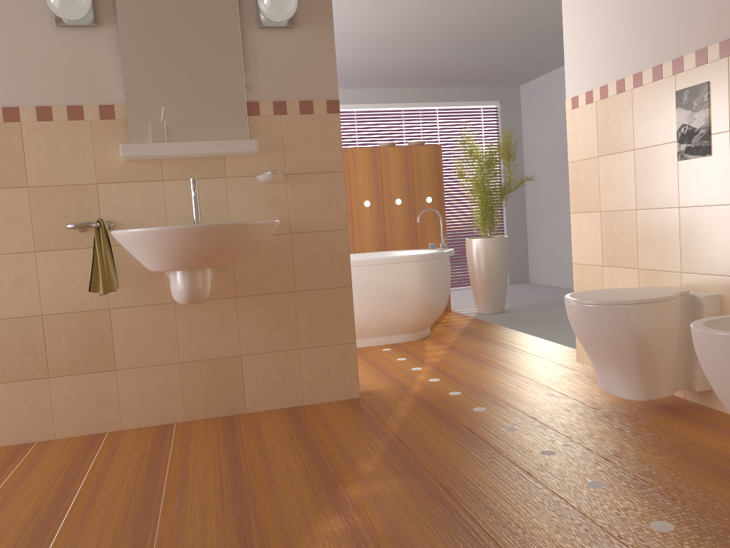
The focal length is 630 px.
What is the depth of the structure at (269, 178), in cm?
280.0
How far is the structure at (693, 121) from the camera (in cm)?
247.0
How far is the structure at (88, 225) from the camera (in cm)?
251.9
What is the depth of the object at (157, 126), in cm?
264.6
